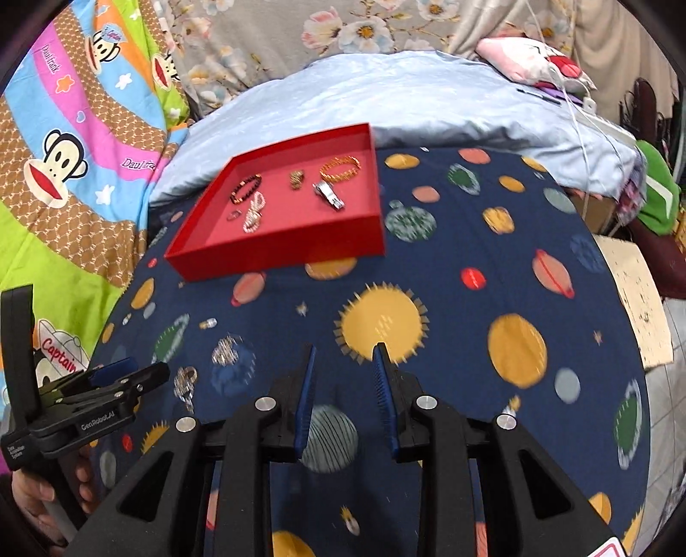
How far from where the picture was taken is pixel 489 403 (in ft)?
0.487

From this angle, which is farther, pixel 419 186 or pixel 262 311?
pixel 419 186

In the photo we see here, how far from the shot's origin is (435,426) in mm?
66

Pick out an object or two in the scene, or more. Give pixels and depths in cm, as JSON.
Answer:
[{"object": "pale blue quilt", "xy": [428, 99], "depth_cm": 43.1}]

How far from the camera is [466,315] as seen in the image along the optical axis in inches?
7.53

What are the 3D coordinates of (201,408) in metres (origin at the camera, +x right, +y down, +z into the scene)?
(-0.125, 0.105, 0.191)

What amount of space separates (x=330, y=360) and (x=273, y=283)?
0.334ft

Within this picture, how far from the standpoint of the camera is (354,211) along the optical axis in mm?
294

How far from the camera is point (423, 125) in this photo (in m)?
0.355

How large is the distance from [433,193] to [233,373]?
0.283m

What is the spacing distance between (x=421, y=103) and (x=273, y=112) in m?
0.381

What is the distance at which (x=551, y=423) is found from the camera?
0.408 feet

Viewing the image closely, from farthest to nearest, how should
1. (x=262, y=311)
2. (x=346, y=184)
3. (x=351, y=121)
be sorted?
1. (x=351, y=121)
2. (x=346, y=184)
3. (x=262, y=311)

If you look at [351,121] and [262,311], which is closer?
[262,311]

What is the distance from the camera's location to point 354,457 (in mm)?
150

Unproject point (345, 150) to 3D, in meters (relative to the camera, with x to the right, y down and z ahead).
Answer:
(0.001, -0.219, 0.384)

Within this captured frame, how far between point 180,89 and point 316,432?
1.230m

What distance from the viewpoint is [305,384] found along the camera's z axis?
91 millimetres
